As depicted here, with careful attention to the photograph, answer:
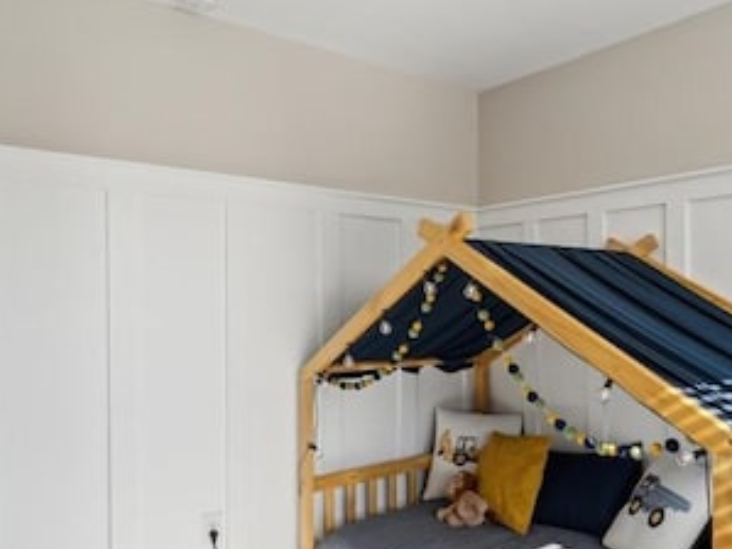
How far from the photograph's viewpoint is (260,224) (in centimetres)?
308

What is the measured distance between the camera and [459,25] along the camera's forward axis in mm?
2980

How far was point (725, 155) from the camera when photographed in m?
2.45

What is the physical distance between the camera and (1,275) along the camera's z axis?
2630mm

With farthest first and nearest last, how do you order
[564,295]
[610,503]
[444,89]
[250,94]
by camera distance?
[444,89]
[250,94]
[610,503]
[564,295]

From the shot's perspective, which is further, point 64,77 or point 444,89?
point 444,89

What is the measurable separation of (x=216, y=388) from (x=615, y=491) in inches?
68.0

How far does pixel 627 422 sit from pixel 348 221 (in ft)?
5.25

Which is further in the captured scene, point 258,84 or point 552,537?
point 258,84

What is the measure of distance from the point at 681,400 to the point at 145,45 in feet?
8.14

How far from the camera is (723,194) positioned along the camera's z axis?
2428 millimetres

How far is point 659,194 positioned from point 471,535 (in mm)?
1641

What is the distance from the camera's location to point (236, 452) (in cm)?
299

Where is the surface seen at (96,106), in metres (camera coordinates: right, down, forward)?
(-0.98, -0.63, 2.86)

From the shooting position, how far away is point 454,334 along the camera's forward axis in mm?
2837

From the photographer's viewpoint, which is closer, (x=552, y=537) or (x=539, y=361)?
(x=552, y=537)

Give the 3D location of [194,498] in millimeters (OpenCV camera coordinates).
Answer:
(-665, 920, 2903)

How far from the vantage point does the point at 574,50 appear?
310 cm

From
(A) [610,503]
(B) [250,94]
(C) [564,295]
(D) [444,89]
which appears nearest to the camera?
(C) [564,295]

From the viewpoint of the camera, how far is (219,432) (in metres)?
2.96

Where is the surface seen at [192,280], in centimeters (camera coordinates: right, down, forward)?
(-67, 3, 294)

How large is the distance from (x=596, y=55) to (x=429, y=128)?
3.21ft

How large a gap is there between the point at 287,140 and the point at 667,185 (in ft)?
5.64
